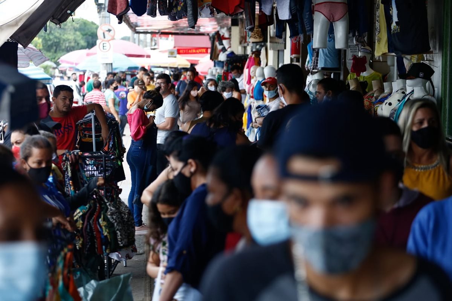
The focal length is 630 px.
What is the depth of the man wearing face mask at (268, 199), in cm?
214.3
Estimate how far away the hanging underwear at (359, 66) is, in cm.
930.5
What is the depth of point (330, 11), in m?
6.980
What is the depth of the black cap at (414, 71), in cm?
627.7
